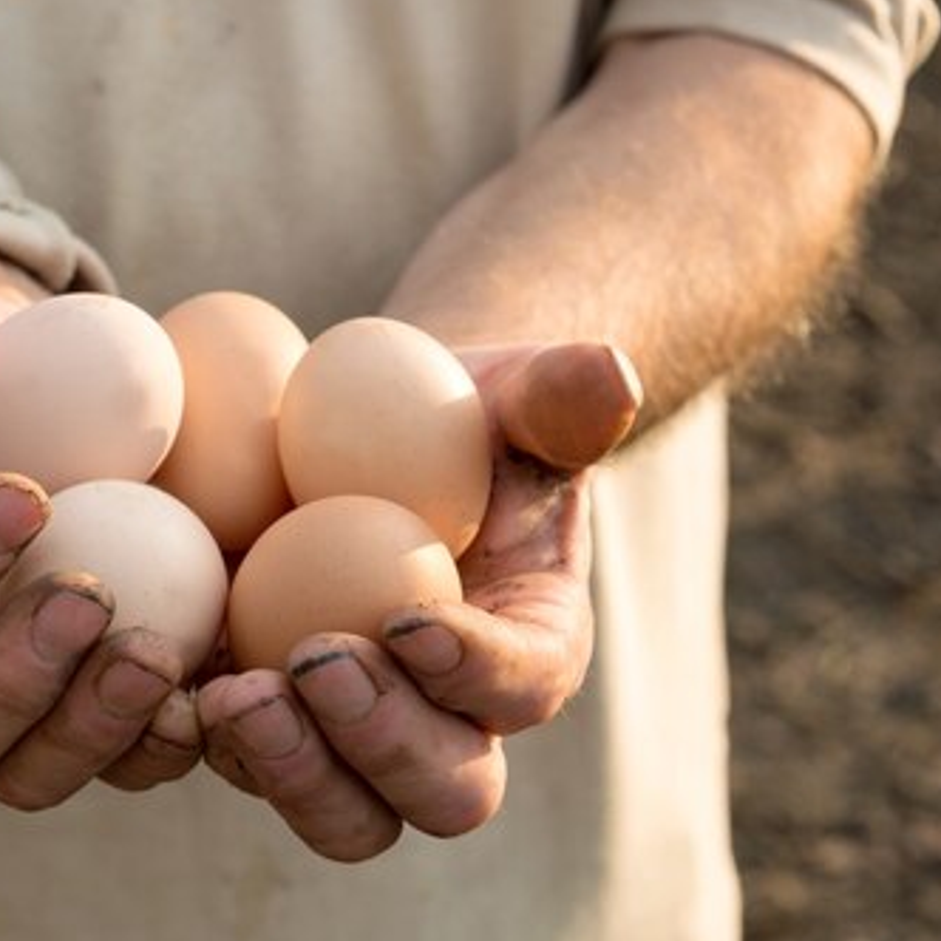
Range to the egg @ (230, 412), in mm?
920 millimeters

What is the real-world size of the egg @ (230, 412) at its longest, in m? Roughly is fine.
0.05 meters

